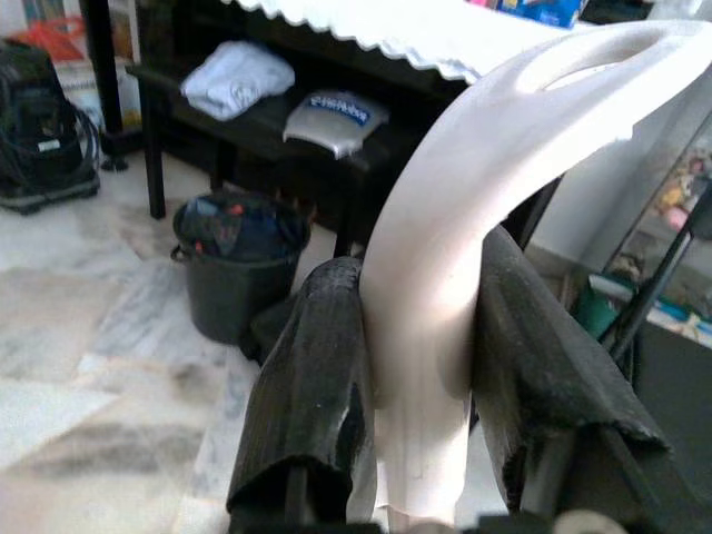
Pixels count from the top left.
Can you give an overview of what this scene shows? A gripper with black fingers holds a curved white object up close to the camera. Behind it is an indoor room with a marble-like floor, a dark bucket with things inside, and a dark table with a shelf holding a folded cloth and a plastic-looking package. More items are along the left and right sides of the room.
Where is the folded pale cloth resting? On a dark shelf
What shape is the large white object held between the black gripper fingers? It is long and curved, bending over to the right, with an elongated loop-like opening near its upper end.
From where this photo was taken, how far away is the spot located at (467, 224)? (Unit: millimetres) 60 mm
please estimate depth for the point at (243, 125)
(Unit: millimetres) 984 mm
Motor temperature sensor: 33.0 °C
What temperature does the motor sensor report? 33.0 °C
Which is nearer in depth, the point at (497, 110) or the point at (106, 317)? the point at (497, 110)
